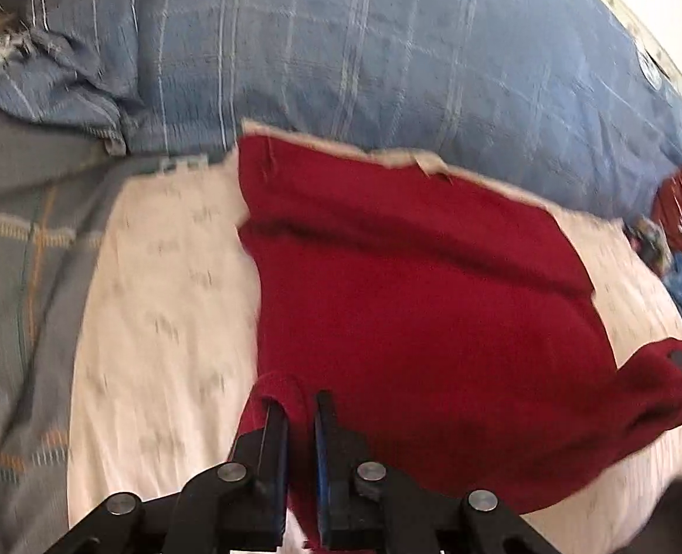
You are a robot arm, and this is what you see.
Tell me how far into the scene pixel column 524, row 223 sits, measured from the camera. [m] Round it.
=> 0.38 m.
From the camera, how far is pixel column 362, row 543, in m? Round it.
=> 0.06 m.
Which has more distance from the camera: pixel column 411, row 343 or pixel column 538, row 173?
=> Pixel column 538, row 173.
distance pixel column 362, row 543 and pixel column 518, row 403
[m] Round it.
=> 0.18 m.
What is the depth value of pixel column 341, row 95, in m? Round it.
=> 0.40 m.
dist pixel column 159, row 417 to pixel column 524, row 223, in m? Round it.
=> 0.40 m.
